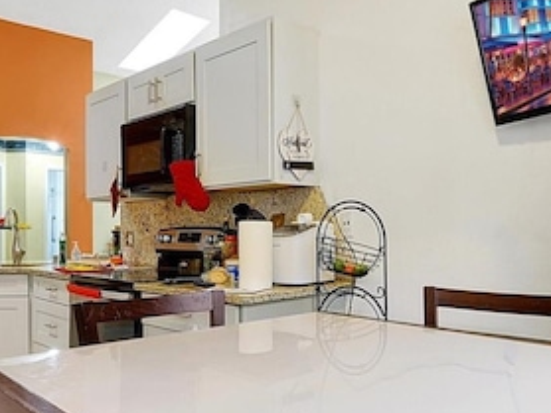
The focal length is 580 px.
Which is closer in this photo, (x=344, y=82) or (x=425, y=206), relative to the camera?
(x=425, y=206)

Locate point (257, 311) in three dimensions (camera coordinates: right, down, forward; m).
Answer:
(-0.07, 0.45, 2.44)

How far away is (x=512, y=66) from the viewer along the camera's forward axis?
2091mm

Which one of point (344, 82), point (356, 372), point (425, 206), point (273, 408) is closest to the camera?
point (273, 408)

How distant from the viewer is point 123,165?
3.91m

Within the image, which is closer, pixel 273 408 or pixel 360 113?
pixel 273 408

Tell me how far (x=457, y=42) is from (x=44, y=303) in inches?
120

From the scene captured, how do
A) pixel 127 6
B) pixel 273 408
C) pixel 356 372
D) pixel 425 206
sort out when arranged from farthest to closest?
pixel 127 6 > pixel 425 206 > pixel 356 372 > pixel 273 408

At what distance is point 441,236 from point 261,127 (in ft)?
3.42

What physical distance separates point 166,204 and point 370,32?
198cm

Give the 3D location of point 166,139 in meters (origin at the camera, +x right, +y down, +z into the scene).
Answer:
(-0.62, -0.37, 3.45)

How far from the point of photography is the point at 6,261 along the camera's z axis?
17.0ft

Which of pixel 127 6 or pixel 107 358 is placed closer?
pixel 107 358

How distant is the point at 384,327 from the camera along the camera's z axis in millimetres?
1513

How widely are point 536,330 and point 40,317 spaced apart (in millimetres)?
3224

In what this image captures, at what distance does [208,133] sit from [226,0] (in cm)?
92

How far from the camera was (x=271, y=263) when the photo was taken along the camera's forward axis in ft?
8.85

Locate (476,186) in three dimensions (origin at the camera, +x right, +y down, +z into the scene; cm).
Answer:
(79, -7, 222)

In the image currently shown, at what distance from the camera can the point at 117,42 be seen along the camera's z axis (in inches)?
264

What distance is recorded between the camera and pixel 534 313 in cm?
147

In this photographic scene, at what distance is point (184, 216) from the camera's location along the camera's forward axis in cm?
391

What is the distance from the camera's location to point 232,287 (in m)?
2.82

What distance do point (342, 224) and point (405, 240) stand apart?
40cm
